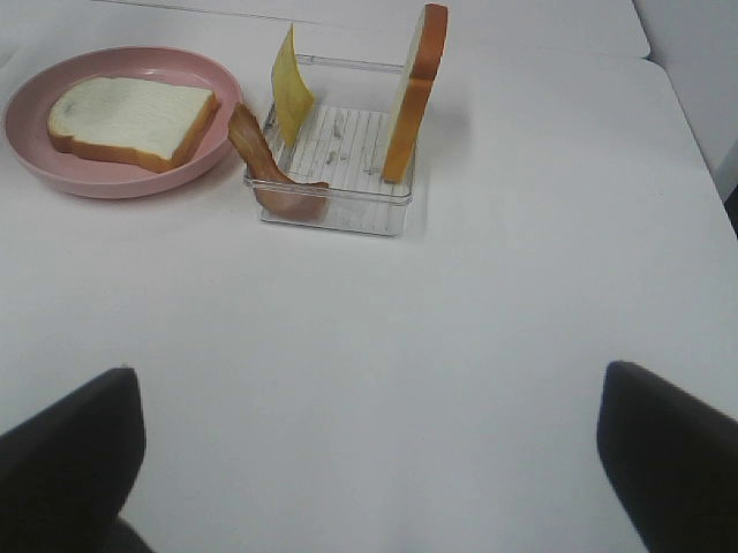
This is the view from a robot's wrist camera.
- What's the z-distance of the point at (682,493) from the camera (inches)? Return JSON.
- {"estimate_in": 3.7}
- Estimate the camera's range to the point at (215,492). Use inches. Return JSON.
- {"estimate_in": 13.4}
- Depth-wise, the point at (293,532) or the point at (105,146): which comes first? Return JSON.
- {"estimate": "point at (293,532)"}
- which is nearer, the point at (442,346) or the point at (659,217)
Return JSON.
- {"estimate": "point at (442,346)"}
- How much distance separates the camera from the point at (378,126) (inches)? Return JSON.
- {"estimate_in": 22.6}
